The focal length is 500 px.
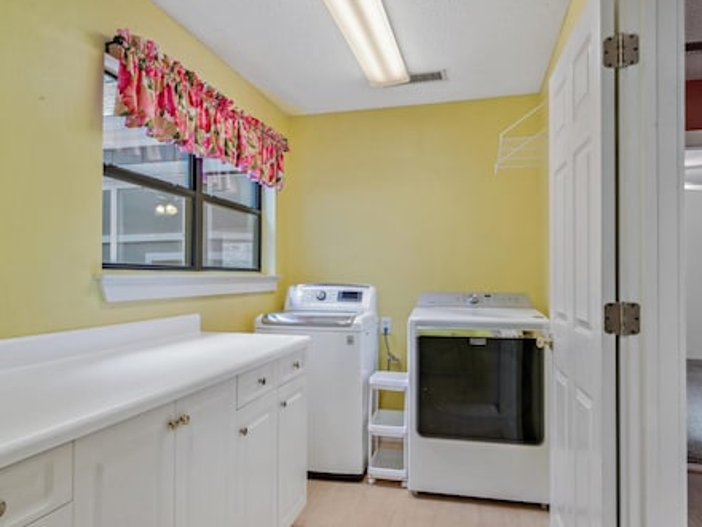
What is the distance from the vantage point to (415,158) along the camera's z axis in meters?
3.75

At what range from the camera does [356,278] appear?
3.80 metres

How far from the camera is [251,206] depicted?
11.5ft

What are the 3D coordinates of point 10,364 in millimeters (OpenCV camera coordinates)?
(-1039, 308, 1450)

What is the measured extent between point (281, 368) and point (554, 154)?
1.42 m

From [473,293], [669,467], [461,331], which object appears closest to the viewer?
[669,467]

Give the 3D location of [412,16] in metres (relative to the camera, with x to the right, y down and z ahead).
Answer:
(0.29, -1.19, 2.48)

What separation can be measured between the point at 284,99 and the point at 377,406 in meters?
2.26

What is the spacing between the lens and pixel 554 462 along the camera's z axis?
214 centimetres

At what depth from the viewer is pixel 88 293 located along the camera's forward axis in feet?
5.97

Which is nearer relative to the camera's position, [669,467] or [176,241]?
[669,467]

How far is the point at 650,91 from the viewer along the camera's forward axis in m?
1.45

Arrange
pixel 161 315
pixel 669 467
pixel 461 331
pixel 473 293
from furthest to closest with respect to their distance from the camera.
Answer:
pixel 473 293 → pixel 461 331 → pixel 161 315 → pixel 669 467

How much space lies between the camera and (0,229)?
1468 mm

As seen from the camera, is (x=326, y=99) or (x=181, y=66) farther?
(x=326, y=99)

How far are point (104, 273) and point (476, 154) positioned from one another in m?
2.67

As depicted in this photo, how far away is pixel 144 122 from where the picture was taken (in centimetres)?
198

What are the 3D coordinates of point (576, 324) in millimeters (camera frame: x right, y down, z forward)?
(744, 204, 1753)

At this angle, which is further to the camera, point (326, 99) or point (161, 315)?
point (326, 99)

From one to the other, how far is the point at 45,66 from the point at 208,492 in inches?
59.0

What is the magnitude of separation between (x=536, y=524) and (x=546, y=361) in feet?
2.57

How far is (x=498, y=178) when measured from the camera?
363cm

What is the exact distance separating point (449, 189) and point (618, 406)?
2408mm
